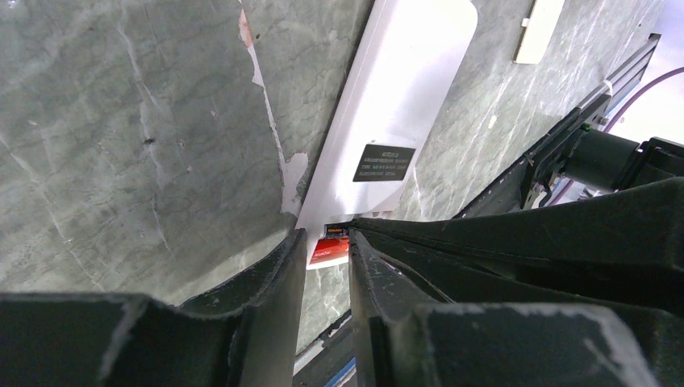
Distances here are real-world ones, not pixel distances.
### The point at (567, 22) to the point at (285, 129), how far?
26.3 cm

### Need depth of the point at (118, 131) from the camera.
9.5 cm

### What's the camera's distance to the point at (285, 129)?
13.3 cm

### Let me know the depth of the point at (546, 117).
33.9 cm

